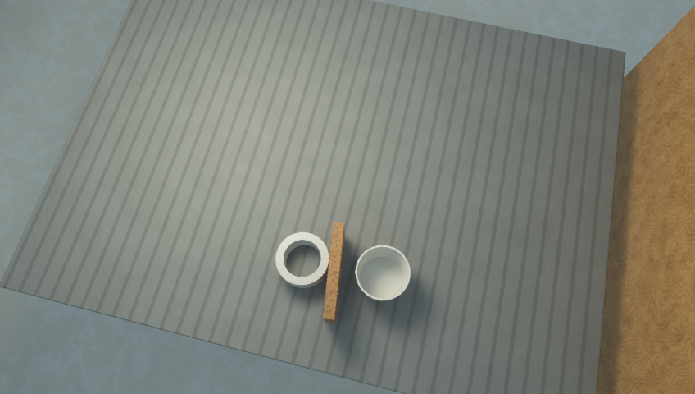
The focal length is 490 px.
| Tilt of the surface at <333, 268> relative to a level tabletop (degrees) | 0 |
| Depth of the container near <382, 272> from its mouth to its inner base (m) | 0.071 |
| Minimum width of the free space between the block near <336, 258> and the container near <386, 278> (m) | 0.030 |
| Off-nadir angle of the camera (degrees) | 18 |
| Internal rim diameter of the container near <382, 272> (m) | 0.100 |
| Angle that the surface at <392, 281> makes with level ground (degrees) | 0 |
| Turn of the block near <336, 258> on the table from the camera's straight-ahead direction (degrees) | 6 |
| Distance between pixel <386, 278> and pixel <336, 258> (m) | 0.144 |
